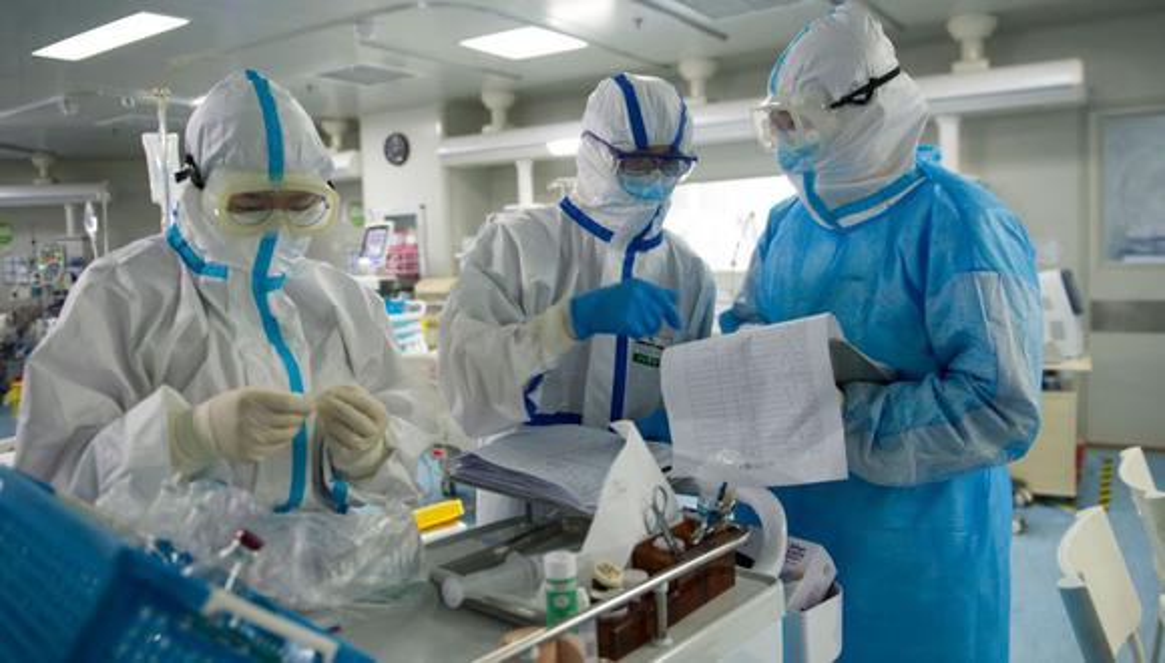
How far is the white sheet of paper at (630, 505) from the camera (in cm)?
101.0
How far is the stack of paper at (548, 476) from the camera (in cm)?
125.5
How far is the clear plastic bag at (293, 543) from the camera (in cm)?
101.5
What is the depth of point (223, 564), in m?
0.779
